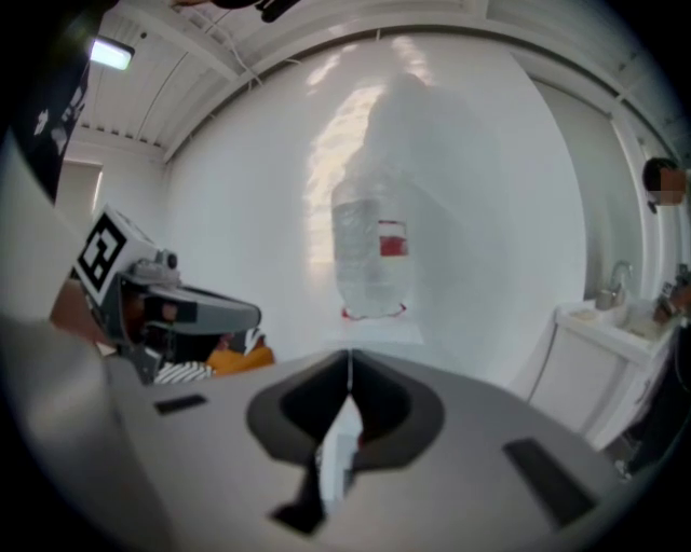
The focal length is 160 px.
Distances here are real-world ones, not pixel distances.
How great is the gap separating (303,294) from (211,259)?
941 mm

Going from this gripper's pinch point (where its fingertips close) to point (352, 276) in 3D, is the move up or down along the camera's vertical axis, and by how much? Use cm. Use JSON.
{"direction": "up", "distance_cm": 3.9}

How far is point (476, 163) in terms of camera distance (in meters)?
0.513

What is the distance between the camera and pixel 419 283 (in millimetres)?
640

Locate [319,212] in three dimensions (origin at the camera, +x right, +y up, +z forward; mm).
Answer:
(-145, 284, 754)

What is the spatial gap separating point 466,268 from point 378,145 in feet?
2.200

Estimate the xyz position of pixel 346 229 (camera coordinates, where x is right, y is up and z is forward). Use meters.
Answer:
(-0.009, 0.123, 0.460)

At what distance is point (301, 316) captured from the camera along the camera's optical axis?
83.5cm

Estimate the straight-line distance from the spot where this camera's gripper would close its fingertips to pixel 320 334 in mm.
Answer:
768

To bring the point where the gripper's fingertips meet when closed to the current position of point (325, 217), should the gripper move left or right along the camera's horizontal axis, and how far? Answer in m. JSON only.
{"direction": "left", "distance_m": 0.105}

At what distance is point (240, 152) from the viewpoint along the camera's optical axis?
3.008 ft

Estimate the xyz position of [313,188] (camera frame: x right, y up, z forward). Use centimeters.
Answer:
(-17.7, 41.8, 75.2)

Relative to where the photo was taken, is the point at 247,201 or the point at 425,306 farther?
the point at 247,201

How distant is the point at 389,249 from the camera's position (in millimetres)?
433

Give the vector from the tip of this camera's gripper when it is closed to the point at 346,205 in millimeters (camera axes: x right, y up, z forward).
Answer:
(-2, 245, 346)

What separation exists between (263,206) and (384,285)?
2.770 ft

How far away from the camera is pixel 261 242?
0.883 meters

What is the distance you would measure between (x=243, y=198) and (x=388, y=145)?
0.929m

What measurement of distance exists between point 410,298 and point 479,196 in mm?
519

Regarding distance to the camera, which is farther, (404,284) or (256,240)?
(256,240)

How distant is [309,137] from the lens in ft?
2.423

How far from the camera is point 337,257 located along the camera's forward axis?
1.643 feet

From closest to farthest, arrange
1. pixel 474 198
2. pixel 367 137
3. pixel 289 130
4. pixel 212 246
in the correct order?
pixel 474 198 → pixel 367 137 → pixel 289 130 → pixel 212 246

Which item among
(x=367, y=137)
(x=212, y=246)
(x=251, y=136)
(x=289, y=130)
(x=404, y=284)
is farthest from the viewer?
(x=212, y=246)

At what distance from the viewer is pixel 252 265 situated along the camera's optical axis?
92.4 cm

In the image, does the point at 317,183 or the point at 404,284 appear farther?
the point at 317,183

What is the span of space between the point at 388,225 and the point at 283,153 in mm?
837
